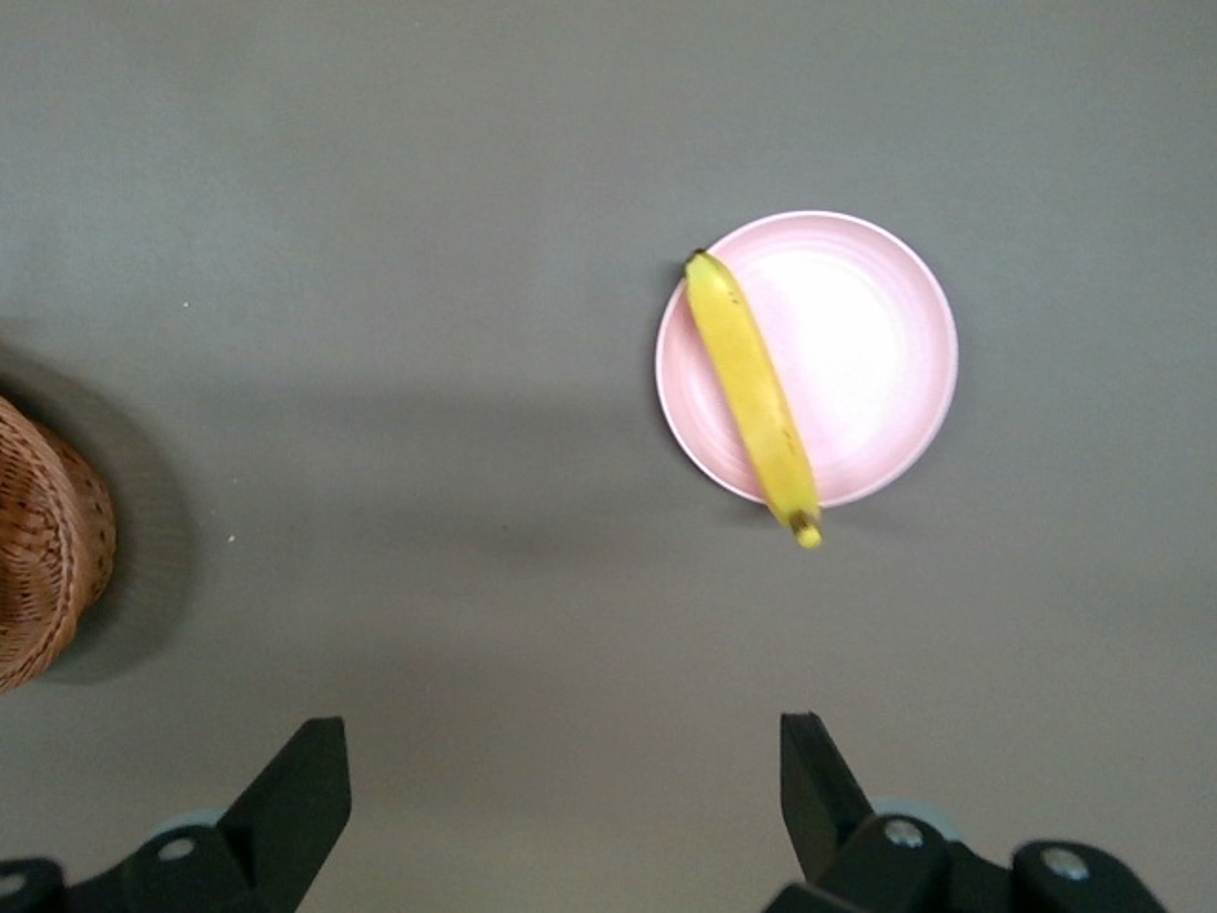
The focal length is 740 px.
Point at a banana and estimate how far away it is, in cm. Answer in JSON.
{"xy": [719, 309], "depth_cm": 46.7}
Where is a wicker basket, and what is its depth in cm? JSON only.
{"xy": [57, 512], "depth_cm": 50.0}
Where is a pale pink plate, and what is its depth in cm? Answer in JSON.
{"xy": [850, 312], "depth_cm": 50.3}
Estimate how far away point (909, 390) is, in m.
0.50
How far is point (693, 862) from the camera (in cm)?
58.4
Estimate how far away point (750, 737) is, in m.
0.56
